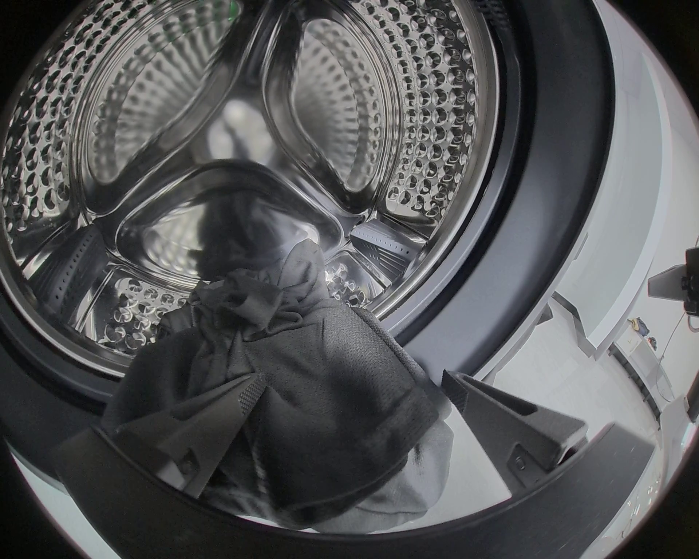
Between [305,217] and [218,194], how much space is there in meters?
0.144

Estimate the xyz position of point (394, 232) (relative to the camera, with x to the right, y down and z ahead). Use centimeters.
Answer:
(7.0, -7.4, 29.0)

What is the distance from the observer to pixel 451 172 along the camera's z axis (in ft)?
0.731

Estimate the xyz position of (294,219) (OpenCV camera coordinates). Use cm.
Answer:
(-9.6, -10.2, 30.8)

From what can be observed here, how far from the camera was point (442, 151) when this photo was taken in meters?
0.223

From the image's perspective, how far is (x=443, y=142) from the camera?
0.215 m

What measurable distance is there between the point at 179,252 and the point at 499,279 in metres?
0.393

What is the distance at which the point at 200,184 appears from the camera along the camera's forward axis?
7.56 inches

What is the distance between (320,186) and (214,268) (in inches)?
8.99

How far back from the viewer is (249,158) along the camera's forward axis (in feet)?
0.671

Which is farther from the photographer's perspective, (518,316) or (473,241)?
(473,241)

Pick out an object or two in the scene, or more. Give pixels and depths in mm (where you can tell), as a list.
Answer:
- dark garment (292,349)
- drum (219,146): 174 mm

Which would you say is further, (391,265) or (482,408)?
(391,265)

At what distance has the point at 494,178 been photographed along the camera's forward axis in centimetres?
10.1

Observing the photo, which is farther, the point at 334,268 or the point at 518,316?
the point at 334,268

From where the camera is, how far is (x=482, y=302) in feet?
0.354

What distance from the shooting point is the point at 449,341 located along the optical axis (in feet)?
0.376
